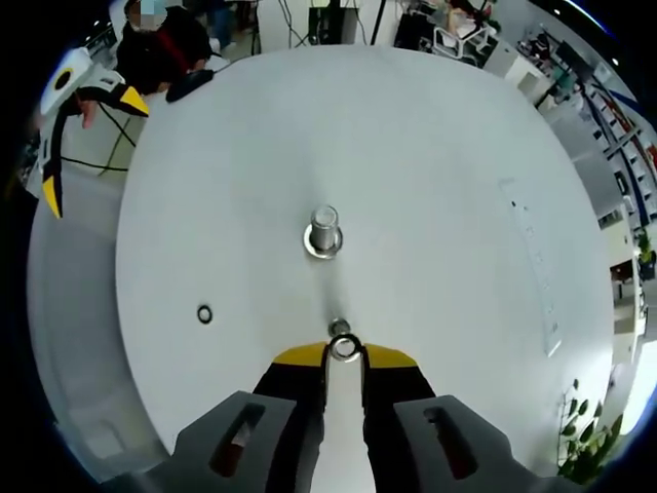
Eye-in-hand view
depth excess of the point at <480, 129> over the point at <421, 252>:
3.0 inches
camera-to-point at <290, 281> distance:
7.8 inches
z offset the point at <348, 149> from the point at <309, 304>:
1.9 inches
distance the point at <358, 302> to the point at <480, 129>:
14.9 inches
distance camera to the point at <358, 302>:
7.8 inches
